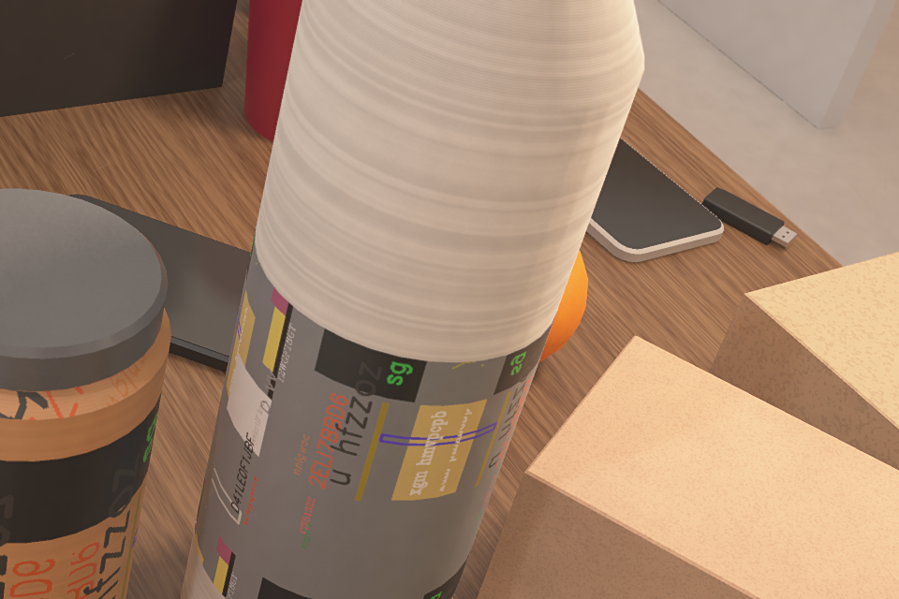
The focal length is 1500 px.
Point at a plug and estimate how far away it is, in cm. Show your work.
Position in the image: (748, 218)
Edge pixels: (706, 196), (791, 242)
Size in pixels = sqrt((791 - 706)^2 + (242 - 196)^2) = 97 px
Actual size: about 5.1 cm
Distance from the camera = focal length * actual size / size in pixels = 1500 * 5.1 / 97 = 78.9 cm
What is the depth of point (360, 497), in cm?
41.7
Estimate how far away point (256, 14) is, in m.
0.72
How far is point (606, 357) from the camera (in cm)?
67.8
